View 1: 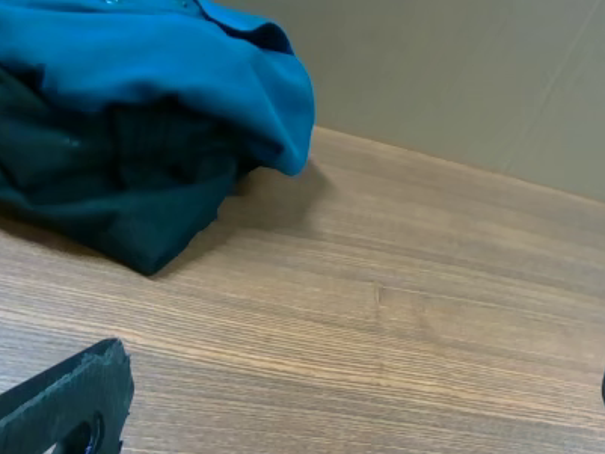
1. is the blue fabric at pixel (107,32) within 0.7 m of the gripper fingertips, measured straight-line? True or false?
true
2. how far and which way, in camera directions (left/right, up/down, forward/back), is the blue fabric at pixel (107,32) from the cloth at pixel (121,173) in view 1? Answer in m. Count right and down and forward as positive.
-0.008, -0.093, -0.003
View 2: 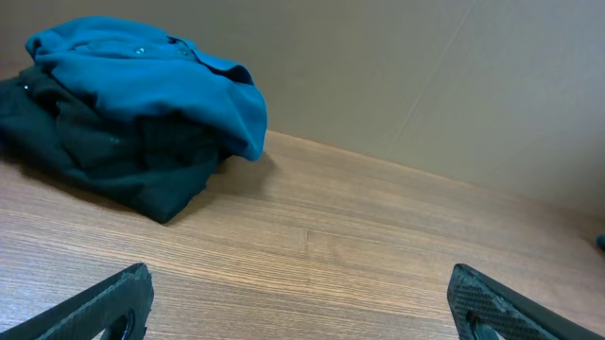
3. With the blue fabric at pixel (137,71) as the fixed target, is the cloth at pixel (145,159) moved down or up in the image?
up
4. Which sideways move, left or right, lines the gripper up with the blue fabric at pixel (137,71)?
left
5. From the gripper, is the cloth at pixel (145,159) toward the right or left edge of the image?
left
